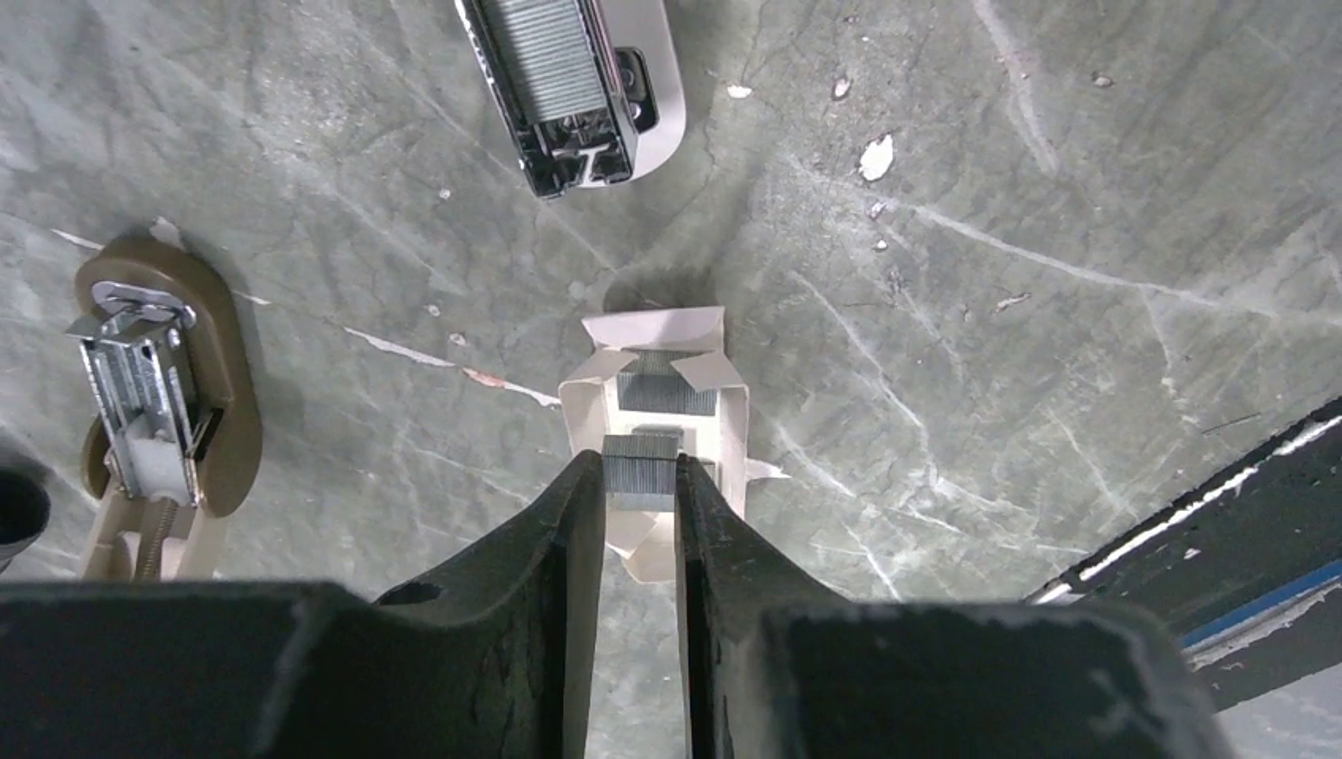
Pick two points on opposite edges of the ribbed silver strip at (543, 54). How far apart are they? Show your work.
True span ≈ 1.1 cm
Opposite edges: (506, 66), (588, 42)
Apparent span = √((588 - 506)² + (66 - 42)²) = 85 px
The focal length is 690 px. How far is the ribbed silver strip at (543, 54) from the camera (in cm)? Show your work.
Distance = focal length · true span / apparent span = 690 · 1.1 / 85 = 8.9 cm
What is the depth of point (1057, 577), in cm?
21.6
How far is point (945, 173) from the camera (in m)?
0.127
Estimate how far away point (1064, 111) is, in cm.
11.9
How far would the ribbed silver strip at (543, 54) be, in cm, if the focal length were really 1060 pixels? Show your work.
Distance = focal length · true span / apparent span = 1060 · 1.1 / 85 = 13.7 cm
